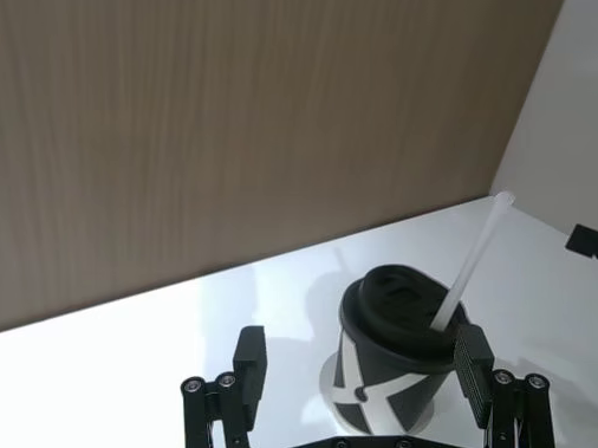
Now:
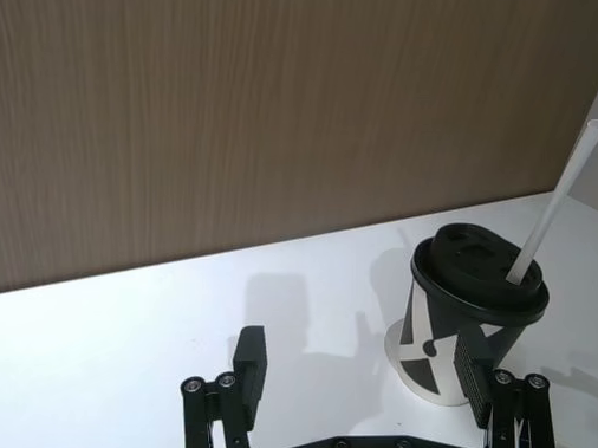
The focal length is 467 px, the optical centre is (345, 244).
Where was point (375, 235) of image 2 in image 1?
[309, 259]
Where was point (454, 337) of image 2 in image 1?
[383, 384]
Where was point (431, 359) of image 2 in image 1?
[363, 405]
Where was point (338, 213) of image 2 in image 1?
[271, 238]
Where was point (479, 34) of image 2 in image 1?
[405, 57]
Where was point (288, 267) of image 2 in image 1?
[220, 303]
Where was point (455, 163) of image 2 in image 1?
[387, 180]
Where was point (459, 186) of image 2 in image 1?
[392, 200]
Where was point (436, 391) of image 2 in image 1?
[370, 433]
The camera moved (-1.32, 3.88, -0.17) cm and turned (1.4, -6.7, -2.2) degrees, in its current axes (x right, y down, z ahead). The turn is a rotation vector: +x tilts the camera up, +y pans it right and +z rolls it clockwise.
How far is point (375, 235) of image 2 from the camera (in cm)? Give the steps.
Same point in image 1: (309, 259)
Lens distortion: small
Corrected for the turn = (309, 259) rotated by (-1.4, 6.7, 2.2) degrees = (363, 270)
Parallax in y = 270 - 235 = 35 px
Pixels from centre = 270 - 244 = 26 px
Depth = (focal length · move down - pixels from centre · move ahead) / parallax = (467 · 3.88 - 26 · (-0.17)) / 35 = (1811.96 - (-4.42)) / 35 = 1816.38 / 35 = 51.9 cm
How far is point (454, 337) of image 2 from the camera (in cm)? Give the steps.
Same point in image 1: (383, 384)
Lens distortion: small
Corrected for the turn = (383, 384) rotated by (-1.4, 6.7, 2.2) degrees = (433, 401)
Parallax in y = 401 - 337 = 64 px
Pixels from centre = 401 - 244 = 157 px
Depth = (focal length · move down - pixels from centre · move ahead) / parallax = (467 · 3.88 - 157 · (-0.17)) / 64 = (1811.96 - (-26.69)) / 64 = 1838.65 / 64 = 28.7 cm
